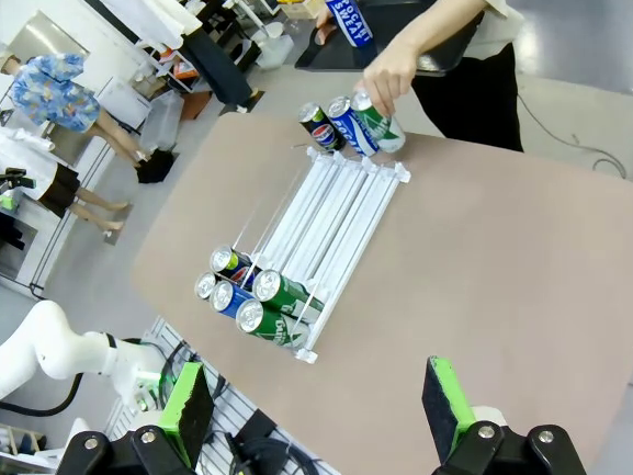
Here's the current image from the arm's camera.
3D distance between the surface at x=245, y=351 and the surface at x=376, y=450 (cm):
32.4
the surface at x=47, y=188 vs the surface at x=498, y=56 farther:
surface at x=47, y=188
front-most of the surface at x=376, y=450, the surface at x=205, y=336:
surface at x=376, y=450
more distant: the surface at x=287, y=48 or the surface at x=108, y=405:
surface at x=287, y=48
